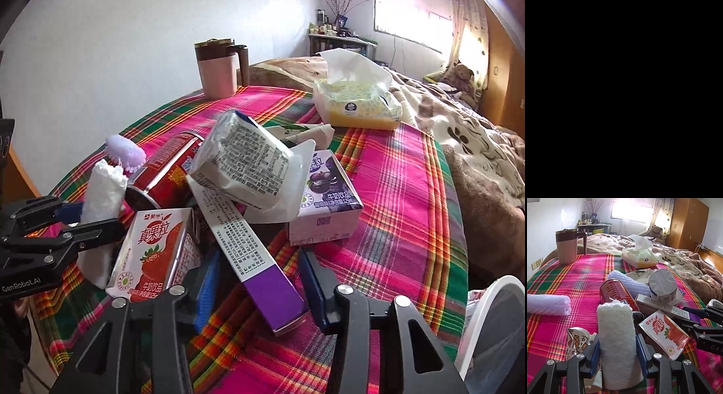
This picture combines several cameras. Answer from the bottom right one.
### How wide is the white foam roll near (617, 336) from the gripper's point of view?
~3.7 cm

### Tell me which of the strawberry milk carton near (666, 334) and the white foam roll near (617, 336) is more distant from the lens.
The strawberry milk carton

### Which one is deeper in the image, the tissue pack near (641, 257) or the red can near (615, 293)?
The tissue pack

